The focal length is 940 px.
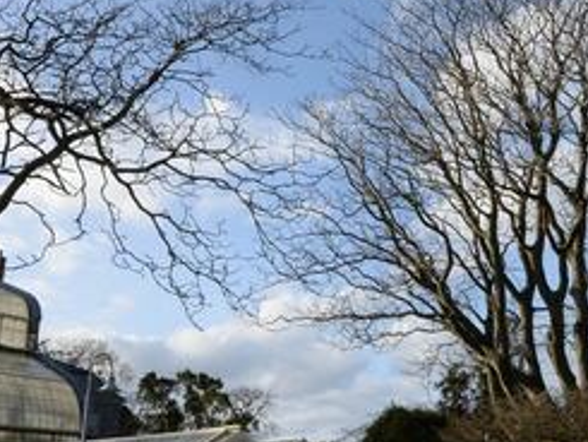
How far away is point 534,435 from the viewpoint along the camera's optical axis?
7.80 m

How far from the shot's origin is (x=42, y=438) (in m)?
63.2

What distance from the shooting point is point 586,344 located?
17.2 metres

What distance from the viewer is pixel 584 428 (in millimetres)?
7558

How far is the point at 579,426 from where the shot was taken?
24.9 ft

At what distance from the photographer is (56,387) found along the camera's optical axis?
66.2 metres

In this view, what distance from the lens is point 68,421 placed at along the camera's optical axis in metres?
65.0

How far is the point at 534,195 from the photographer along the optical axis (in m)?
17.5

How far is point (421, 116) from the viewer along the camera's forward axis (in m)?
18.1

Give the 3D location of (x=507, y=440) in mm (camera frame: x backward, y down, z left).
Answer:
(-7983, 1890, -1862)
